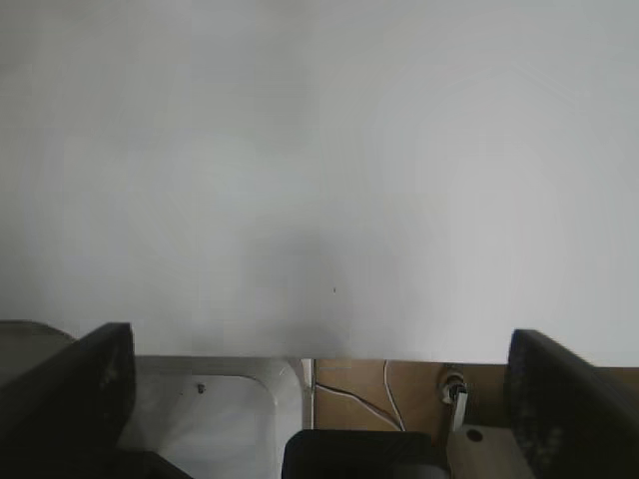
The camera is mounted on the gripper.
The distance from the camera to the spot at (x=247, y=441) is 16.2 inches.
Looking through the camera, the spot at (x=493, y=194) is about 11.7 inches away.
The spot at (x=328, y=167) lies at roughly 11.6 inches from the camera.
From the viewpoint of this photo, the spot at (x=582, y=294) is 12.4 inches away.
